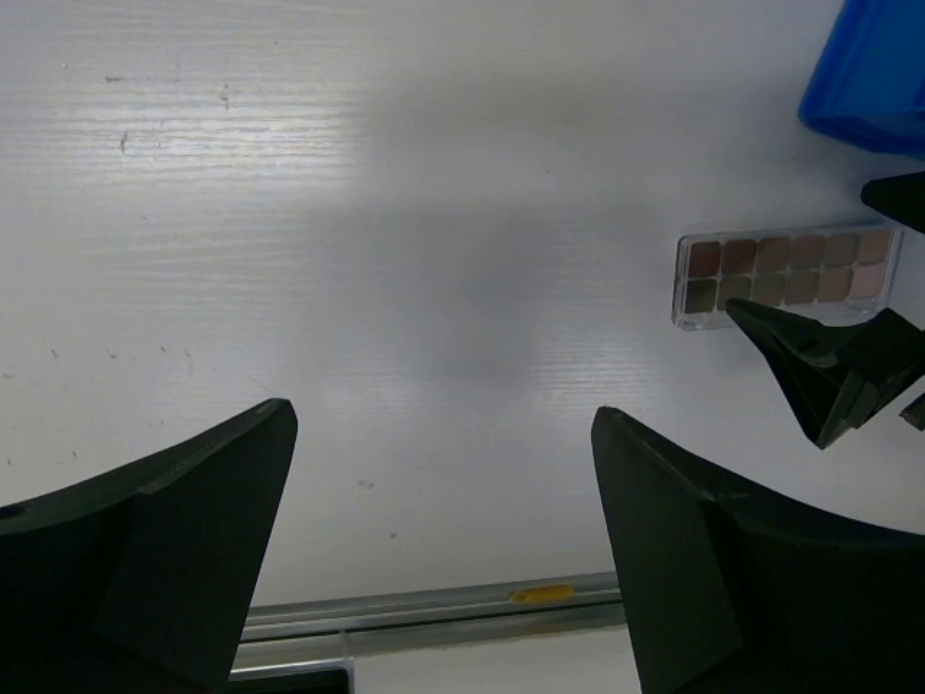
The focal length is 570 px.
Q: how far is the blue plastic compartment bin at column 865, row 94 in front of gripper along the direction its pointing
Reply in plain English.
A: Looking down the gripper's axis, the fingertips are behind the blue plastic compartment bin at column 865, row 94 by 0.174 m.
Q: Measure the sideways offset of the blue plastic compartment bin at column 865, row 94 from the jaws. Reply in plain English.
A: Relative to the jaws, the side-to-side position of the blue plastic compartment bin at column 865, row 94 is 0.189 m to the right.
